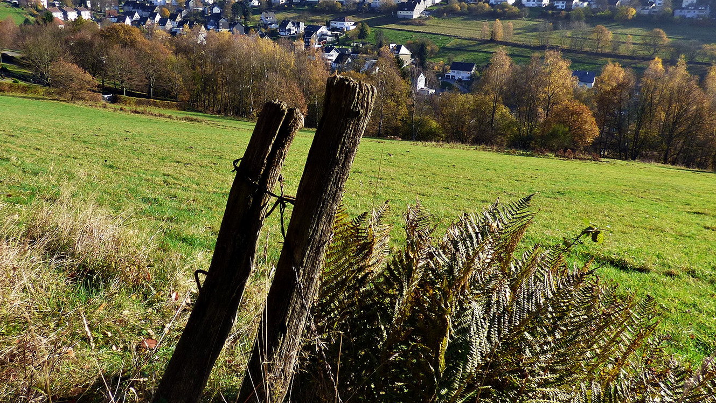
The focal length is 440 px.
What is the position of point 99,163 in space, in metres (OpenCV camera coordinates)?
(-8.69, -1.28, 13.87)

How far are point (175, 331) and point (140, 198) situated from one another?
24.2ft

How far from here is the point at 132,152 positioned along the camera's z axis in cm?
1761

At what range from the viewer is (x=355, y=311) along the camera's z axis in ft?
7.79

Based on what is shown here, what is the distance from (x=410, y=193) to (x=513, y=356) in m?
14.4

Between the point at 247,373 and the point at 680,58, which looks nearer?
the point at 247,373

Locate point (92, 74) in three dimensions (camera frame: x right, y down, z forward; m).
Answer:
(-41.59, -19.95, 63.97)

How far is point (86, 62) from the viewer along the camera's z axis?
63.5 m

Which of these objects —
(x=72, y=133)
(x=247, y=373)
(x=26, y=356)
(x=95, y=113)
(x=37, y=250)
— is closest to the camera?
(x=247, y=373)

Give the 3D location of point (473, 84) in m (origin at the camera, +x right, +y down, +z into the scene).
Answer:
(17.77, -18.52, 71.55)

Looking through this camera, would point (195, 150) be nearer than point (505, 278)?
No

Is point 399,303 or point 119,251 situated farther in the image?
point 119,251

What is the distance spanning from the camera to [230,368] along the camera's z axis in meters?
3.00

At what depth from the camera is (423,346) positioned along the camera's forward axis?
202 centimetres

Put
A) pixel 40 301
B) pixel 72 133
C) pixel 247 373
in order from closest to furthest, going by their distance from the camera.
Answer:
pixel 247 373 < pixel 40 301 < pixel 72 133

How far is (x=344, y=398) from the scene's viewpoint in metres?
2.21

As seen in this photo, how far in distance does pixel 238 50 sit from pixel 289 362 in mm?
61764

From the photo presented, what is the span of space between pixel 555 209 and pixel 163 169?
13.6 m

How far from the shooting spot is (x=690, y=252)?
11871mm

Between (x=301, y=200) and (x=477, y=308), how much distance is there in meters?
0.94

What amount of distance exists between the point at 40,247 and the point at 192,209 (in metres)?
5.67

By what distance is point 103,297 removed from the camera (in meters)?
3.76

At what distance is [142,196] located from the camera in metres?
9.97
